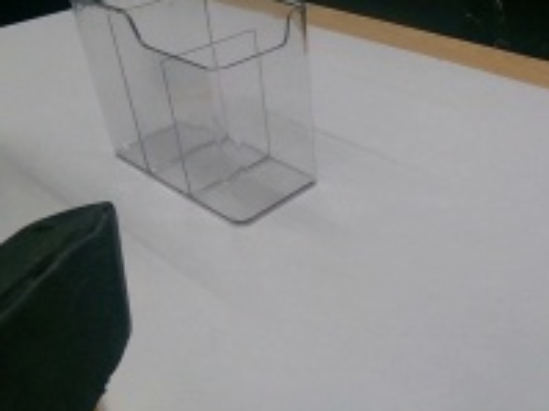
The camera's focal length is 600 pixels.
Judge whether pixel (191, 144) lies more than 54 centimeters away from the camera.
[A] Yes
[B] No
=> [B]
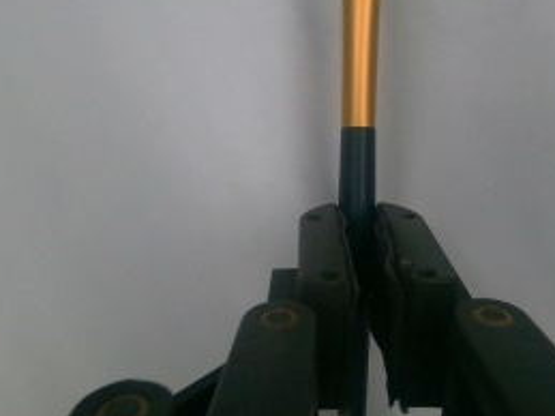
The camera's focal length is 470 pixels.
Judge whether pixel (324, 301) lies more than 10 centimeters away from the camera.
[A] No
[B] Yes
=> [A]
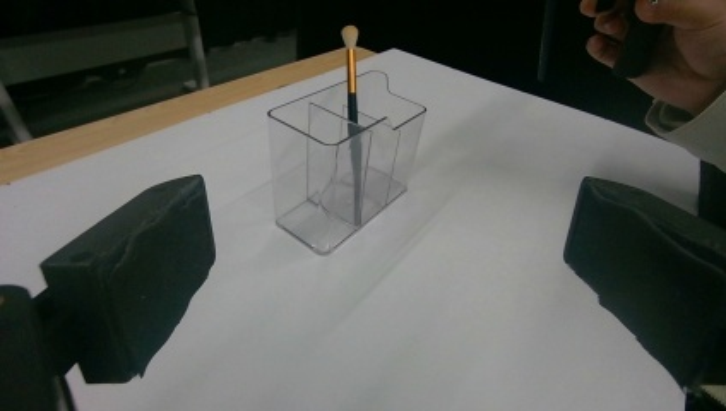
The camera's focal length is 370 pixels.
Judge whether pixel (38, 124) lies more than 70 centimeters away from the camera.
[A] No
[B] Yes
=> [B]
